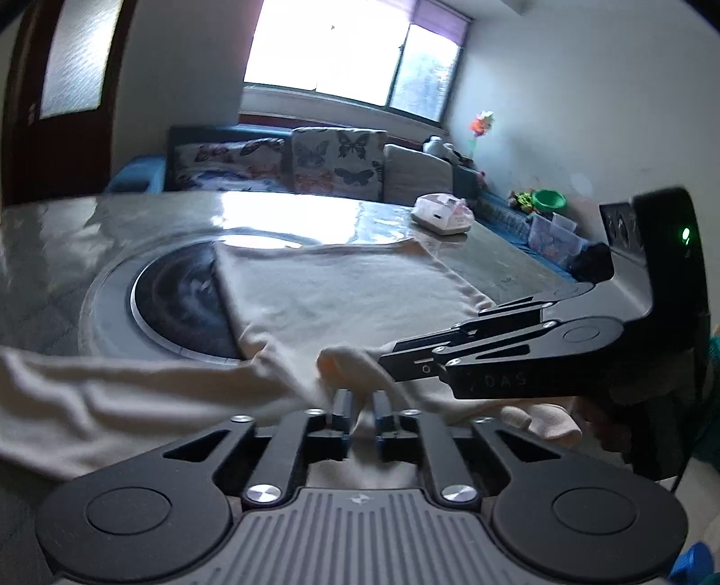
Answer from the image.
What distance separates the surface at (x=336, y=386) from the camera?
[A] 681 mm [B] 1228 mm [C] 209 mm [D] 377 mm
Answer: C
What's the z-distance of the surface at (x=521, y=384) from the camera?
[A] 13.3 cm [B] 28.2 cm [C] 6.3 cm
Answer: A
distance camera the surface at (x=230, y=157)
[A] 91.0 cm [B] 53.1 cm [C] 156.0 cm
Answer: C
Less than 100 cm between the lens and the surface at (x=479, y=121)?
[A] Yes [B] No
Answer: B
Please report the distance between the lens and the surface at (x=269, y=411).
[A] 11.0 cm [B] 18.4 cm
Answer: B
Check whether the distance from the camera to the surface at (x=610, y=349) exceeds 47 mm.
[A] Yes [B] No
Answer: A
